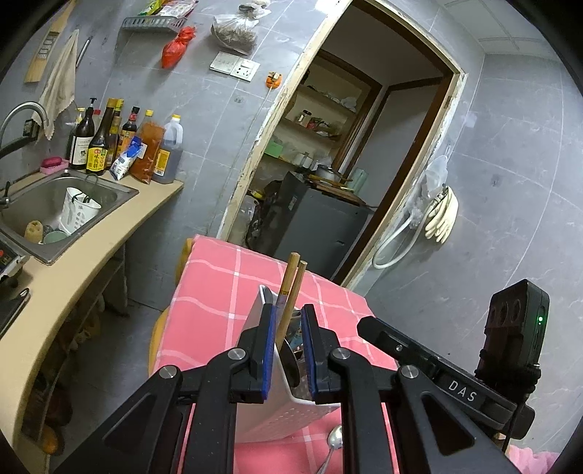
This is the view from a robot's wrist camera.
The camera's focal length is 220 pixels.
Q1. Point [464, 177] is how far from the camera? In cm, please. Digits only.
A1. 74

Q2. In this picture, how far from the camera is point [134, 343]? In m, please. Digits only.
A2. 0.84

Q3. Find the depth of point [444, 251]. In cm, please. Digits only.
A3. 79

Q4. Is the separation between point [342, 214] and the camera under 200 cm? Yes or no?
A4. Yes

